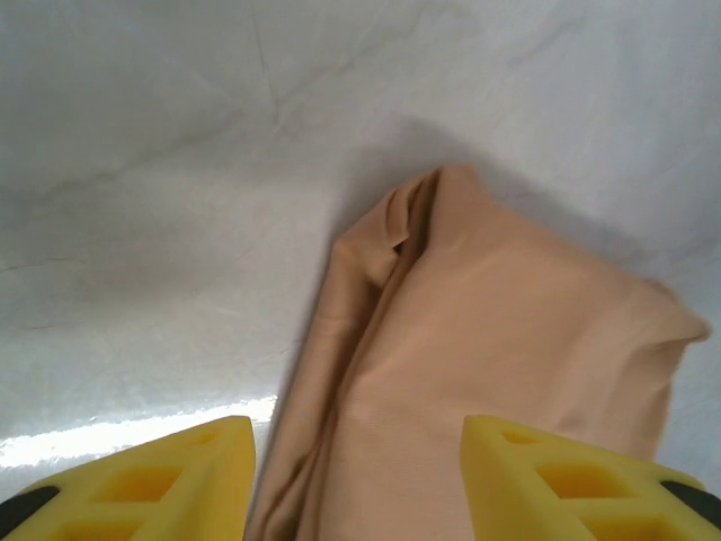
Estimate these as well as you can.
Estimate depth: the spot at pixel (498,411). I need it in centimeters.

17.2 cm

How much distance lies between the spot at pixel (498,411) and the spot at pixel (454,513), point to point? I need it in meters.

0.047 m

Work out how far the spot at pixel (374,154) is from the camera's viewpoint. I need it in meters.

0.130 m

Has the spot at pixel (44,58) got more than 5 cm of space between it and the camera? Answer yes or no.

yes

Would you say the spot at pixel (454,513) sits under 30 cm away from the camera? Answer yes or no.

yes

